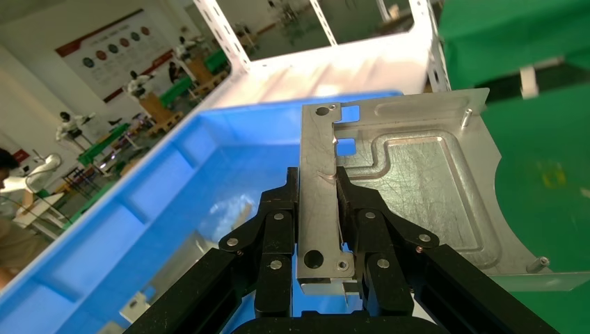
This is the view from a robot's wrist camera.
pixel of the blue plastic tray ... (174,181)
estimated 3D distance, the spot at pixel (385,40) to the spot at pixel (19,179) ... 2.48 m
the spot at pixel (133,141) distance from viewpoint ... 4.01 m
